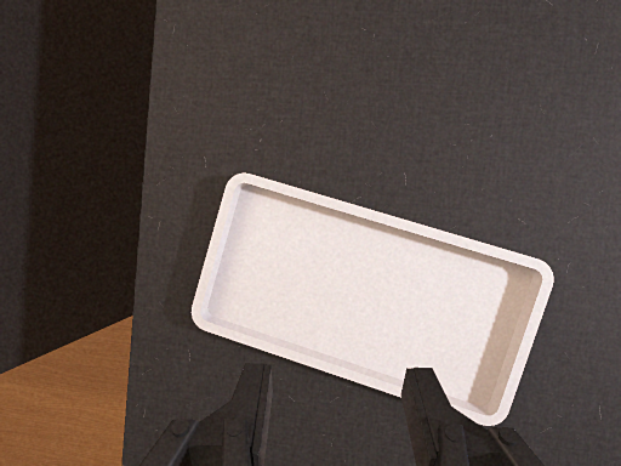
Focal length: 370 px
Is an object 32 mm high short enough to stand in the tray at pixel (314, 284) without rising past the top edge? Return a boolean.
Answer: False
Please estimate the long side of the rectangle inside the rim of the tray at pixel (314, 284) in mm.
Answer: 267
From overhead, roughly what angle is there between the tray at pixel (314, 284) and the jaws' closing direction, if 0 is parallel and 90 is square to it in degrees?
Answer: 15
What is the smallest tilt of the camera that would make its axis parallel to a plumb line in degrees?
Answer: 6
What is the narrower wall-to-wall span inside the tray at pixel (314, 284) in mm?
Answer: 128
